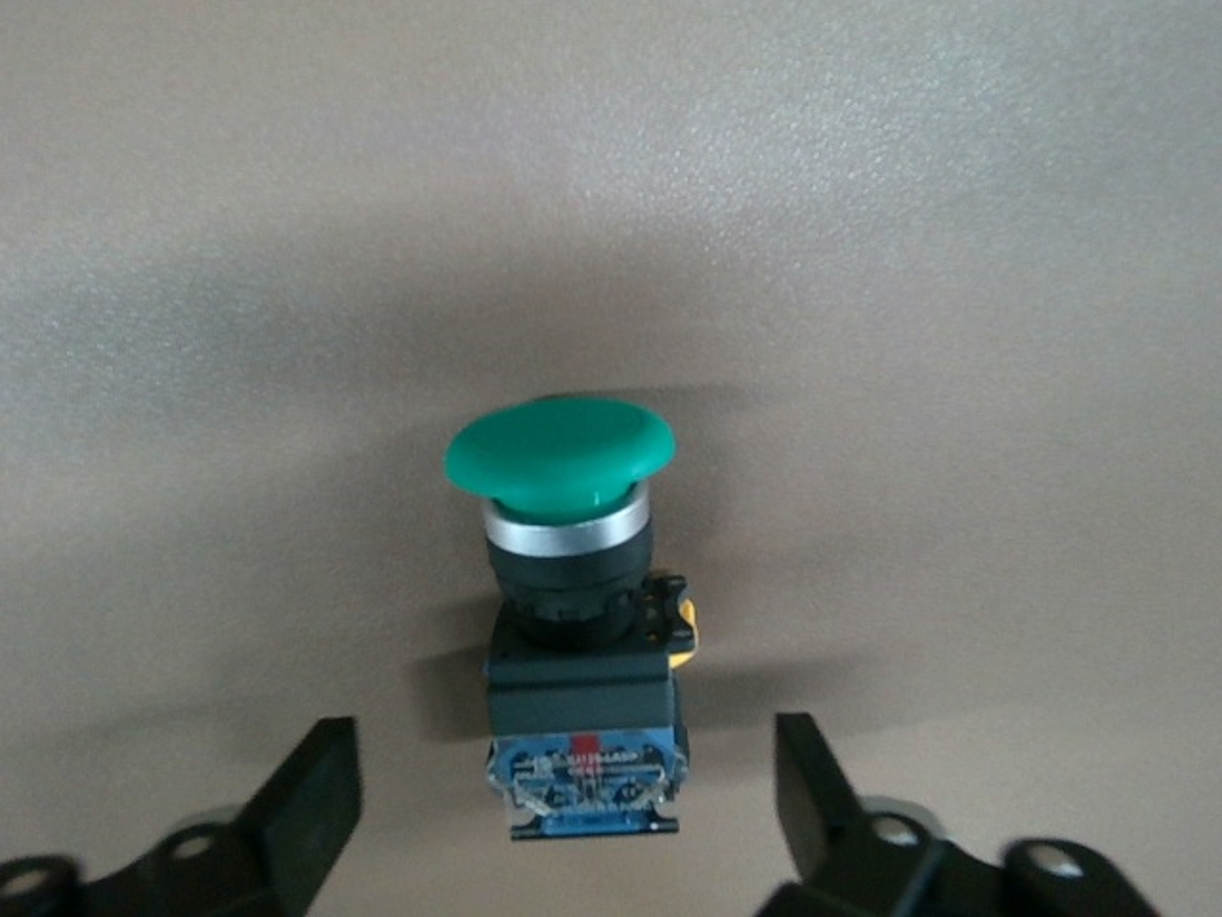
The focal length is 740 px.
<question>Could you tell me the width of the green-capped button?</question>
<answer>3.7cm</answer>
